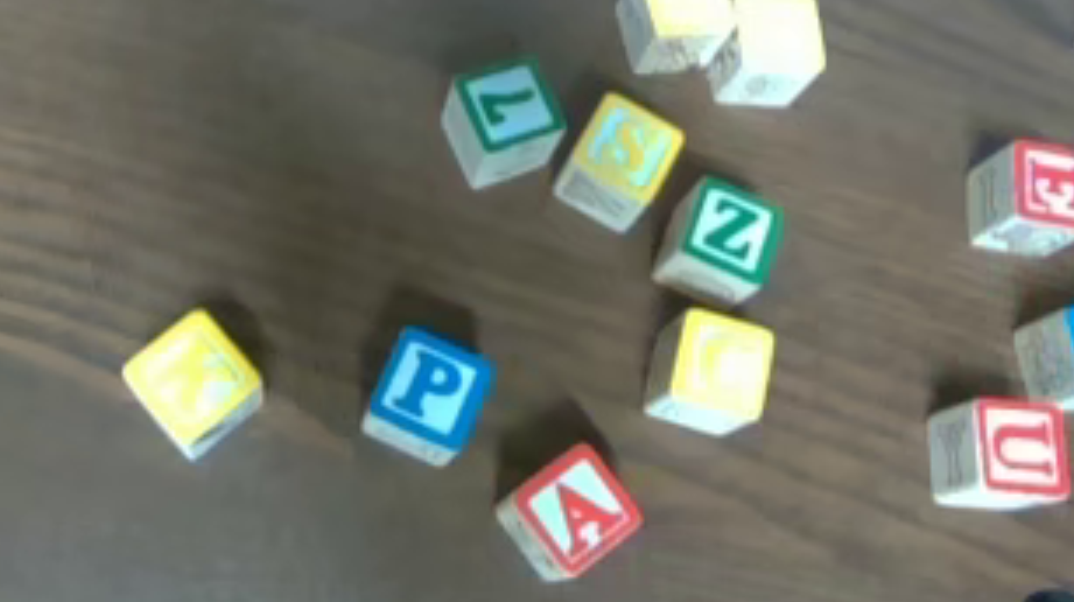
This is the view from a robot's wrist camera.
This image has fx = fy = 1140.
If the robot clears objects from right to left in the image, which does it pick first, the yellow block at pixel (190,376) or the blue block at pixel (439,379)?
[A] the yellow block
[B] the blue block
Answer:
[B] the blue block
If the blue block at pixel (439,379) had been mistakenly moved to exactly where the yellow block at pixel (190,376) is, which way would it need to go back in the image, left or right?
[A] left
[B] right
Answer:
[B] right
